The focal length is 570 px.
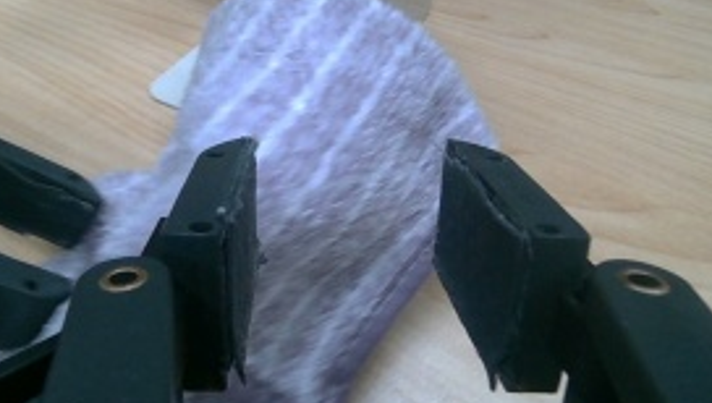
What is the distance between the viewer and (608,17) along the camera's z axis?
0.319 meters

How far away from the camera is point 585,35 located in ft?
0.998

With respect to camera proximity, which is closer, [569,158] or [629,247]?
[629,247]

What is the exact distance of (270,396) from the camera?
13.9 cm

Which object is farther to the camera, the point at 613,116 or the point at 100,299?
the point at 613,116

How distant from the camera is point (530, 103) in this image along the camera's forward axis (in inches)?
10.25

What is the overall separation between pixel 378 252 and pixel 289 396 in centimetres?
4.5

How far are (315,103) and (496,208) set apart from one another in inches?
3.45

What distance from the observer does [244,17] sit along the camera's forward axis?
0.174 m

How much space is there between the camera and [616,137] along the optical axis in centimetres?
24.8

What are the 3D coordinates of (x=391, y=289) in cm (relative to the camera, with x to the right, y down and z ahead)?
(0.9, 2.4, 16.2)

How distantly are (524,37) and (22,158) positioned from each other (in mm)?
244

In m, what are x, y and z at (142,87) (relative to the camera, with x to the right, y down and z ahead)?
(-0.095, -0.051, 0.244)

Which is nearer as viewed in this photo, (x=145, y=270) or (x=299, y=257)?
(x=145, y=270)

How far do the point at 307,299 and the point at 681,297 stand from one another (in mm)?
95

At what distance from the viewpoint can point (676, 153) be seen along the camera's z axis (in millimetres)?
246

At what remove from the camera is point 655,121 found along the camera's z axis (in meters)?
0.258

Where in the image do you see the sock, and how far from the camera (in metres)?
[325,103], 0.162 metres
